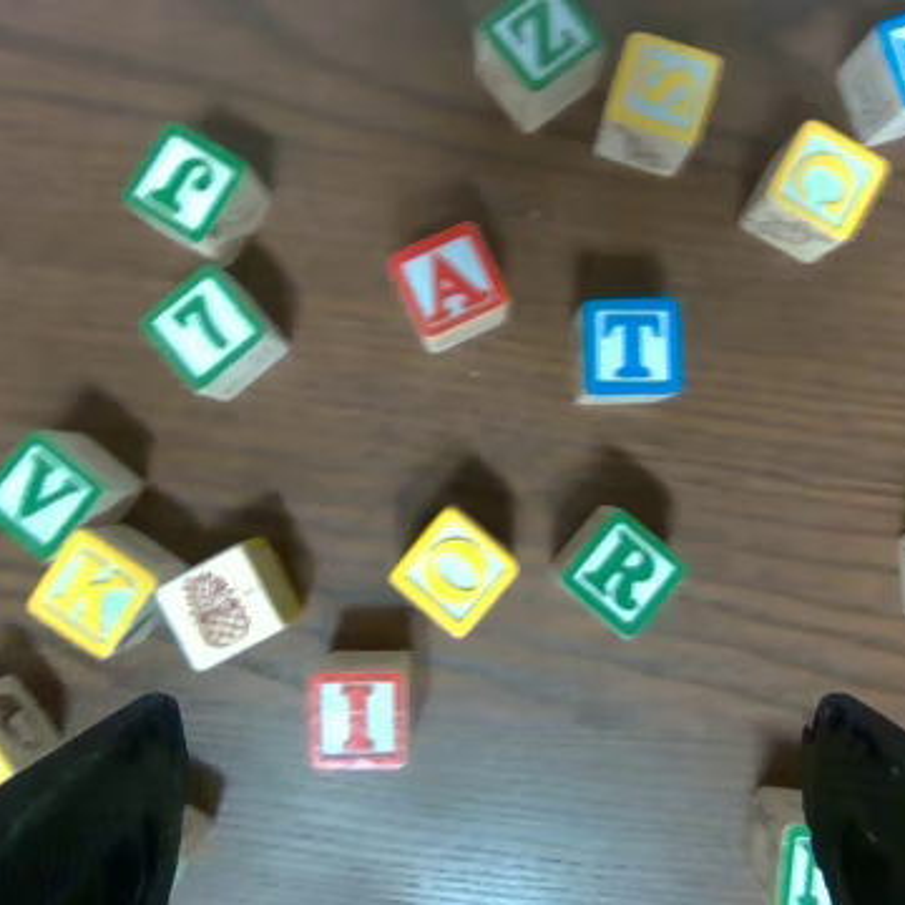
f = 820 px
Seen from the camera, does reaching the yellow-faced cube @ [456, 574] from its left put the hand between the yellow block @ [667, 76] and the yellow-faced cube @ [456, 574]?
no
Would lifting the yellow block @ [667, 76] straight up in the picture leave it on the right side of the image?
yes
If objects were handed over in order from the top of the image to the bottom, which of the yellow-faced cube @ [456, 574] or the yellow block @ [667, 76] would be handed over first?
the yellow block
